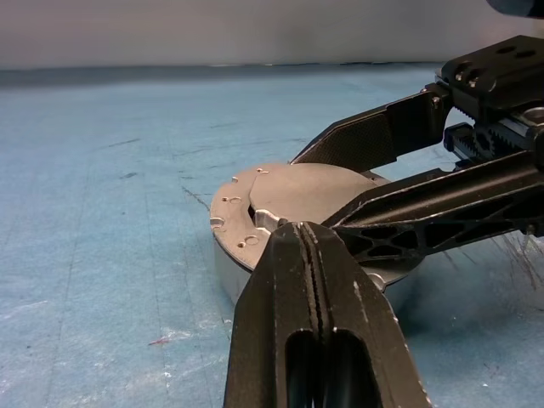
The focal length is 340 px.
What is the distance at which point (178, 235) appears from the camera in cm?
19.2

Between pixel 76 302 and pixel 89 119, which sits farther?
pixel 89 119

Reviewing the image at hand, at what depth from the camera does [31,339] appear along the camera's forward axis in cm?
13.4

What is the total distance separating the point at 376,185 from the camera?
5.56 inches

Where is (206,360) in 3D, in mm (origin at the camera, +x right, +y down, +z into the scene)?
(-24, 60, 130)

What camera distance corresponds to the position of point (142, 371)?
0.124 metres

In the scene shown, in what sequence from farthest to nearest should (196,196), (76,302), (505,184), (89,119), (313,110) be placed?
(313,110) → (89,119) → (196,196) → (76,302) → (505,184)

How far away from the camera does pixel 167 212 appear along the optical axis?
210 millimetres

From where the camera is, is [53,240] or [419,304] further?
[53,240]

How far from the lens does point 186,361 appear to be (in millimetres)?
129

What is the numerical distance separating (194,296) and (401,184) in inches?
4.07

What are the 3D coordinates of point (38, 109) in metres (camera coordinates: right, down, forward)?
(-0.257, -0.110, 0.370)

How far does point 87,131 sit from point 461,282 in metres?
0.332

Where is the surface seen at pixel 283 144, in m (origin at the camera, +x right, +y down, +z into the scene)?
(0.013, -0.058, 0.312)

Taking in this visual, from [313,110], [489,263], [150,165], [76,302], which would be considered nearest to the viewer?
[76,302]

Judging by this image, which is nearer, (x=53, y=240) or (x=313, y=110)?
(x=53, y=240)

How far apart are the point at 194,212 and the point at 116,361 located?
0.102m

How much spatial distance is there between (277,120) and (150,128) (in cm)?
13.3

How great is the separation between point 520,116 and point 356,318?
4.05 inches

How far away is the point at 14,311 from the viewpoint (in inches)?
5.70

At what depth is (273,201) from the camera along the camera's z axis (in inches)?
5.43

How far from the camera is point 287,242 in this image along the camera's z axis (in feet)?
0.268

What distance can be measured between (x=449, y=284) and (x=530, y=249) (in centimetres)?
7.0
